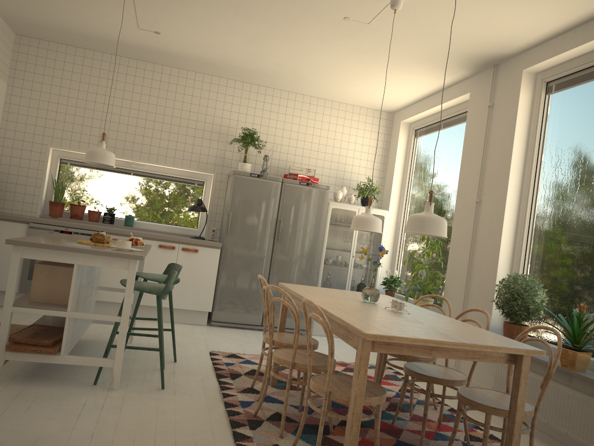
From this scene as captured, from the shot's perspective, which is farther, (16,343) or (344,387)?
(16,343)

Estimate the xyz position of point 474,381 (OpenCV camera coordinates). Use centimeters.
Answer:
(148, 135, 429)

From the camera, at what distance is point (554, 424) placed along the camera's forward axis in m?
3.26

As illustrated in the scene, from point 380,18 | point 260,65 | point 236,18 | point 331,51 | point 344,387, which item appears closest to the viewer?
point 344,387

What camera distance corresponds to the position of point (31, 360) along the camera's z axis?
3.13 meters

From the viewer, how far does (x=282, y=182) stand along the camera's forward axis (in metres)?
5.90

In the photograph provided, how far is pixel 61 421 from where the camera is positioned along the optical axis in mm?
2667

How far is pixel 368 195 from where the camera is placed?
6.37m

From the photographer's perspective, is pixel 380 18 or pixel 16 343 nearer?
pixel 16 343

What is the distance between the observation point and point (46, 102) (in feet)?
18.9

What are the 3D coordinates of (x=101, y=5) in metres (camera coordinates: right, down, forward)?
(-1.73, -1.89, 4.55)

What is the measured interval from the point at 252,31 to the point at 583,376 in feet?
12.2

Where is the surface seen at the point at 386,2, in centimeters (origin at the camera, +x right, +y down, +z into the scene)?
(65, -158, 374)

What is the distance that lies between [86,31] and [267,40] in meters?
1.96

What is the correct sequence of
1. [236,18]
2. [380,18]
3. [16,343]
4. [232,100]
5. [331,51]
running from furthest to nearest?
1. [232,100]
2. [331,51]
3. [236,18]
4. [380,18]
5. [16,343]

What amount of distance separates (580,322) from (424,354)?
4.98ft

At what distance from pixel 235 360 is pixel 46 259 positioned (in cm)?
184

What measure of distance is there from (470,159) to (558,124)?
0.94 meters

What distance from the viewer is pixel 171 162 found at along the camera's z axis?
20.0ft

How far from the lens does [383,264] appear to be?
21.2ft

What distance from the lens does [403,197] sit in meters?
6.47

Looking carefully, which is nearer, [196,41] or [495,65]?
[495,65]

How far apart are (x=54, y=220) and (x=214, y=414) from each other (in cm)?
316
